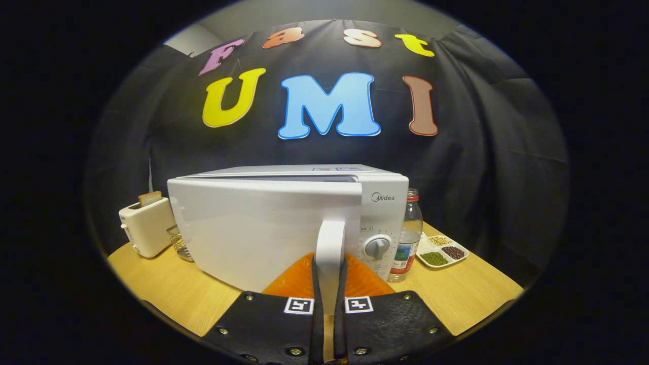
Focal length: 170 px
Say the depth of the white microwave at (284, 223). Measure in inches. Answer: 5.7 in
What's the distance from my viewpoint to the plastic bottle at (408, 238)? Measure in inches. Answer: 9.7 in
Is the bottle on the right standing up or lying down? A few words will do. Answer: Standing upright
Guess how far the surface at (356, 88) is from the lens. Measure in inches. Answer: 18.6 in
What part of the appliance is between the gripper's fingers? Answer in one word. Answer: Handle
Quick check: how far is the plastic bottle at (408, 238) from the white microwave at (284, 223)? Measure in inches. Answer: 8.3 in
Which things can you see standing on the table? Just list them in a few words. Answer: Microwave, toaster, bottle, divided tray
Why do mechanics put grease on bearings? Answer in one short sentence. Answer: Grease reduces friction and wear between the moving parts.
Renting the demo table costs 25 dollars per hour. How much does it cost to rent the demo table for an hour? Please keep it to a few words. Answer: 25 dollars
